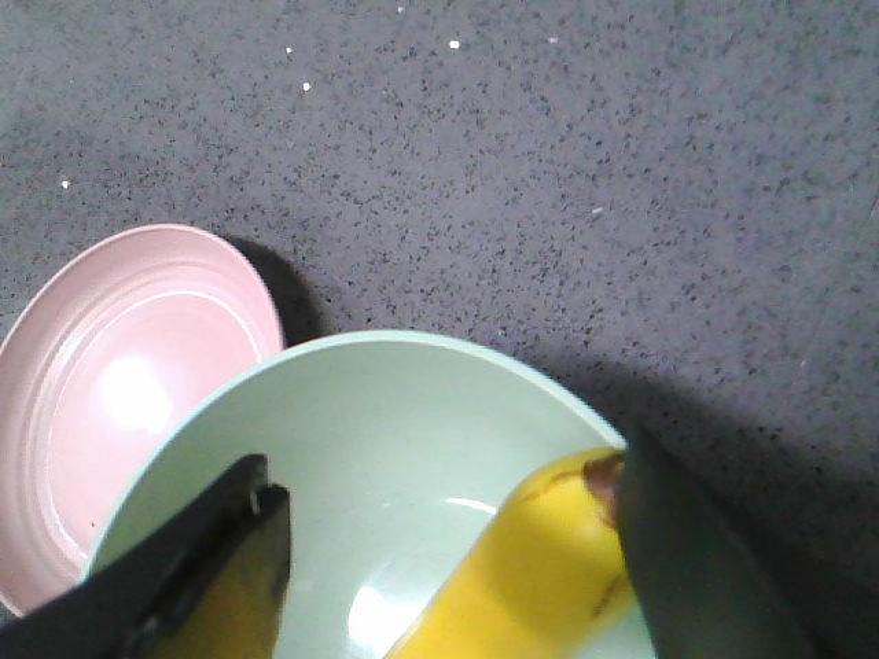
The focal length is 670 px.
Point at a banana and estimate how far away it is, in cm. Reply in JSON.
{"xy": [551, 564], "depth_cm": 14.6}
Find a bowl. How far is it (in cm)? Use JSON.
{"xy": [370, 412], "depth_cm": 23.1}
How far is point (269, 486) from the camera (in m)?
0.104
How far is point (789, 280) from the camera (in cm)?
25.3
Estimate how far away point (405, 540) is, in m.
0.261
